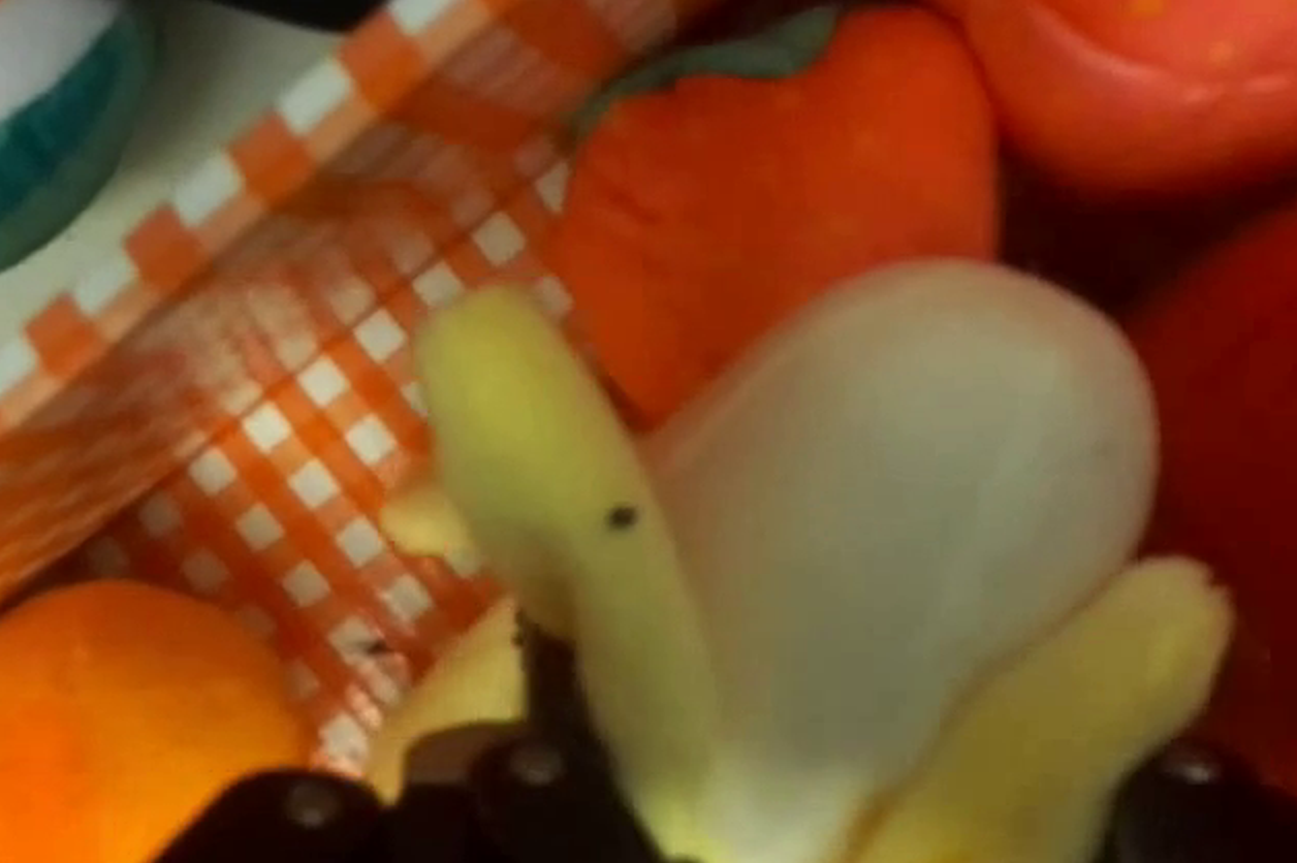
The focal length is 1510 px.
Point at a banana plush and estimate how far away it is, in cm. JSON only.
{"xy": [876, 680], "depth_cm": 13.3}
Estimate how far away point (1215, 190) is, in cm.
16.0
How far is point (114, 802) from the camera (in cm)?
18.4
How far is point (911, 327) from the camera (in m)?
0.138
